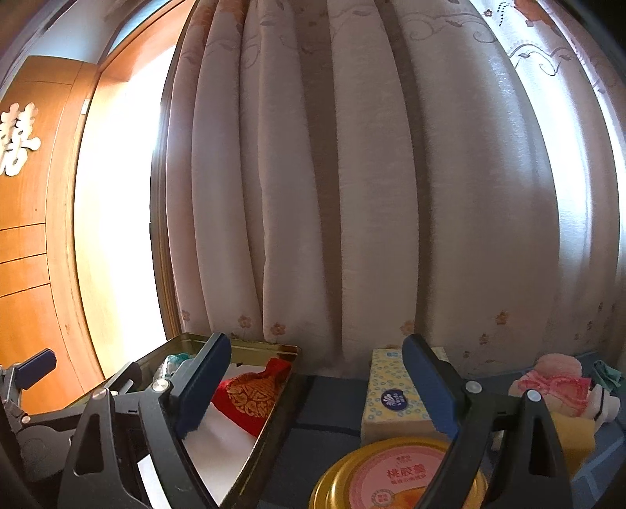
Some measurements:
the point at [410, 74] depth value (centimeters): 20.5
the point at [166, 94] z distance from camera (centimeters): 34.1
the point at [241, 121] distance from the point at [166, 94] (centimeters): 29.6
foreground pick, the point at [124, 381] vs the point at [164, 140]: point at [124, 381]
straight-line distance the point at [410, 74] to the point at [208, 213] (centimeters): 30.6
